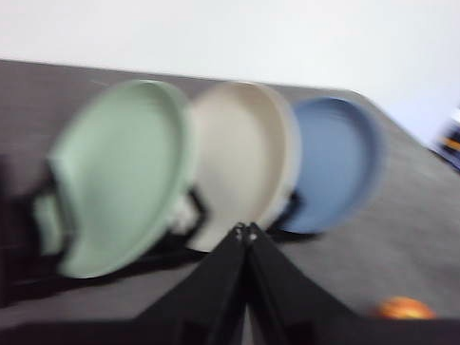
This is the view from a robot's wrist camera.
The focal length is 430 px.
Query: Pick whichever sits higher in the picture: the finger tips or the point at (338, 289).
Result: The finger tips are higher in the picture.
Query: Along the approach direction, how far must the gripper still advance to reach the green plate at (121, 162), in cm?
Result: Approximately 29.9 cm.
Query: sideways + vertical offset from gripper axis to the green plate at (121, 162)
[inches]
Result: The gripper should go 5.1 in to the left and 3.8 in down.
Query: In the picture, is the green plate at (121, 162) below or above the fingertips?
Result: The green plate at (121, 162) appears above the fingertips in the picture.
